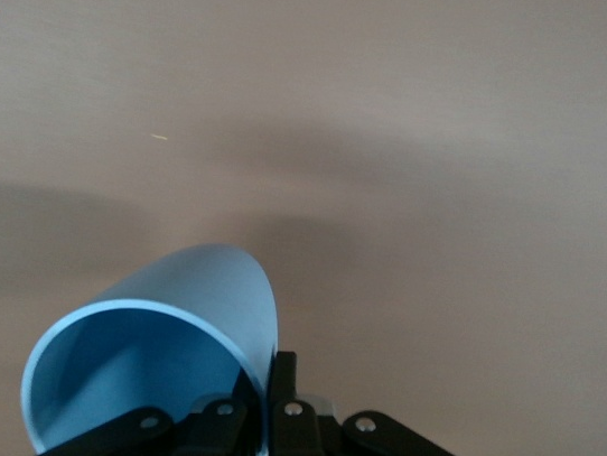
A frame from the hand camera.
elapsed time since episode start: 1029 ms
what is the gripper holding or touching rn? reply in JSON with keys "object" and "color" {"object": "cup", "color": "blue"}
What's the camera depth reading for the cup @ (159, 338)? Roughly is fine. 20 cm
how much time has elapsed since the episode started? 1029 ms
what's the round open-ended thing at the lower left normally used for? It looks like a cup, which is normally used for holding drinks.
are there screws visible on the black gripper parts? Yes, there are several metal screw heads on them.
